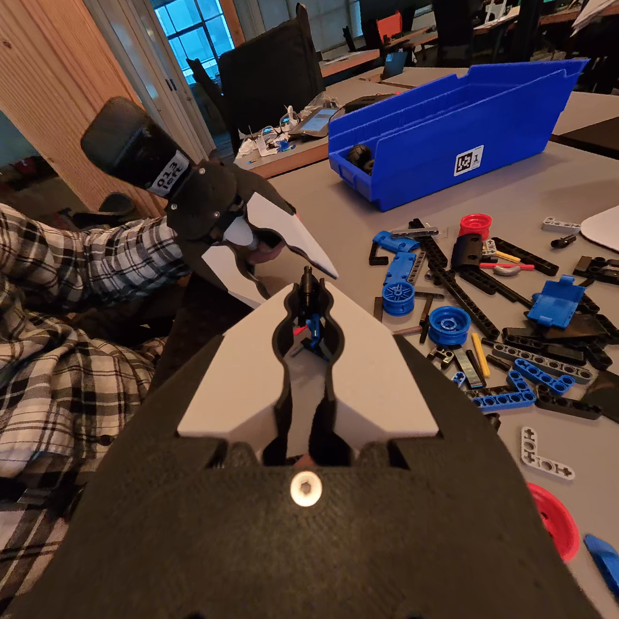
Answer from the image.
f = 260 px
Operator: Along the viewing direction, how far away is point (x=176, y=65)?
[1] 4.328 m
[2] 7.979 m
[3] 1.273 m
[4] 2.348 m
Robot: 1
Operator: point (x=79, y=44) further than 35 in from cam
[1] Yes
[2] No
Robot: 2
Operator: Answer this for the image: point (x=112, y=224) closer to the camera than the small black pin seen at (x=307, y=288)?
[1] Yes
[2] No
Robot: 2
